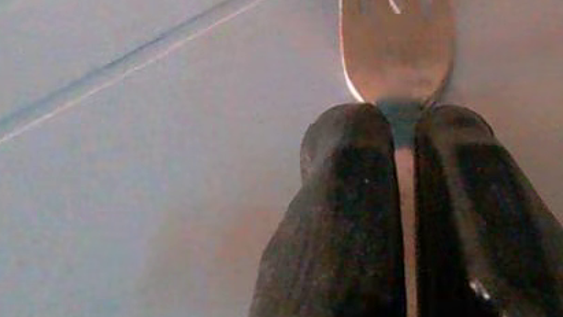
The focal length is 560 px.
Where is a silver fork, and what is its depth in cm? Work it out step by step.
Location: (396, 45)
Opposite edges: (344, 67), (449, 67)
Size in the image = 449 − 344 = 105 px
Real size ≈ 2.3 cm
Distance = focal length × real size ÷ size in the image = 560 × 2.3 ÷ 105 = 12.3 cm
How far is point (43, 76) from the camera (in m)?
0.13
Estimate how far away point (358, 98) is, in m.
0.12
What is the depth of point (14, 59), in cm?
13.3
